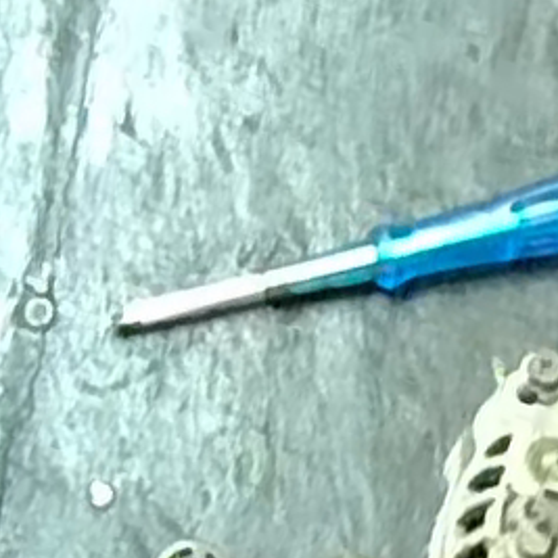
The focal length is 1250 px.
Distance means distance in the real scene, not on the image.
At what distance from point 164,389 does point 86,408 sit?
2.8 centimetres

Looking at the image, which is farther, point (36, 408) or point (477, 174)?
point (477, 174)

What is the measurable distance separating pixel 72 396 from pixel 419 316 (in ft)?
0.413

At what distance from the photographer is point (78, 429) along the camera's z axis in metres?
0.425

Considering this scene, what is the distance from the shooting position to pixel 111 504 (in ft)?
1.359

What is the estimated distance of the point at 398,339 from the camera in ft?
1.461

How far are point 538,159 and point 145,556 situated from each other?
20.6cm

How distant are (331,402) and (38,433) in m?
0.102

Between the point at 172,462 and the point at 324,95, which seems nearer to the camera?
the point at 172,462

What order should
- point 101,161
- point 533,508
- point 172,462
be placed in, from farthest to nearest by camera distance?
point 101,161 → point 172,462 → point 533,508

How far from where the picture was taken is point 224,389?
0.433m

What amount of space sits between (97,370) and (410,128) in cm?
15.0

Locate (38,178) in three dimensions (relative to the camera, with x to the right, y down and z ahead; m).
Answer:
(-0.089, -0.037, 0.464)

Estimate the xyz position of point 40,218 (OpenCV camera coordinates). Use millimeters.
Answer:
(-87, -22, 457)

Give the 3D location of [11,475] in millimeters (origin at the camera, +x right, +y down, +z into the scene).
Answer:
(-91, 67, 417)

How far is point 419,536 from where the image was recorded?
42.0cm

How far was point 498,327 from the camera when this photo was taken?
17.75 inches

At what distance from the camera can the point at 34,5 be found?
0.491 metres

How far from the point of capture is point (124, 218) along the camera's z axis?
45.8 cm

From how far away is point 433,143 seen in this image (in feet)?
1.567

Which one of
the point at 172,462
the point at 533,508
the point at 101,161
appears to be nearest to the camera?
the point at 533,508

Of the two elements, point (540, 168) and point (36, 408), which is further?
point (540, 168)

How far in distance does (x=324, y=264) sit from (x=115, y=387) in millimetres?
84
